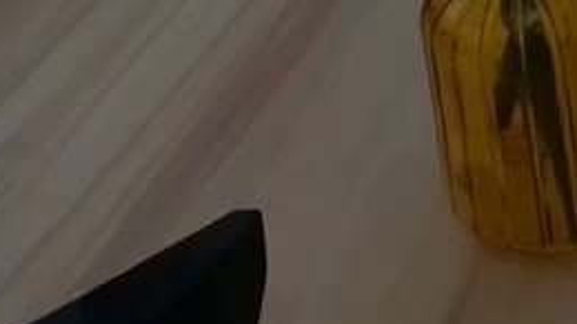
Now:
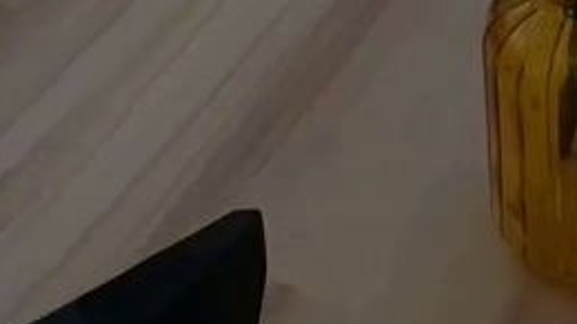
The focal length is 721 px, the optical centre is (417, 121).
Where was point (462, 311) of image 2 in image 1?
[418, 285]
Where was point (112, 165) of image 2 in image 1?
[76, 163]
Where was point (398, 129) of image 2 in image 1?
[355, 116]
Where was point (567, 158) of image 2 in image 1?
[505, 129]
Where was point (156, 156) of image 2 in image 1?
[120, 153]
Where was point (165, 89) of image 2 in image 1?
[127, 88]
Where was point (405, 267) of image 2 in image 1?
[362, 246]
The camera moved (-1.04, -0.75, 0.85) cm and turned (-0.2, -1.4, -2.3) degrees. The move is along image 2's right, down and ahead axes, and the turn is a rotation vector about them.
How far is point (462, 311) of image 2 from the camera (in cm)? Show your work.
In image 1: (418, 285)
Lens distortion: small
With the camera's turn undone = (418, 285) rotated by (0.2, 1.4, 2.3) degrees = (429, 283)
Shift in x = 429 - 462 = -33 px
Pixels from centre = 429 - 417 = 12 px
Depth = (focal length · move right - pixels from centre · move ahead) / shift = (721 · (-1.04) - 12 · 0.85) / (-33) = (-749.84 - 10.2) / (-33) = -760.04 / (-33) = 23.0 cm
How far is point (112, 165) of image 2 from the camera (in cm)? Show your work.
In image 1: (76, 163)
Lens distortion: small
With the camera's turn undone = (76, 163) rotated by (0.2, 1.4, 2.3) degrees = (96, 147)
Shift in y = 147 - 165 = -18 px
Pixels from centre = 147 - 121 = 26 px
Depth = (focal length · move down - pixels from centre · move ahead) / shift = (721 · (-0.75) - 26 · 0.85) / (-18) = (-540.75 - 22.1) / (-18) = -562.85 / (-18) = 31.3 cm
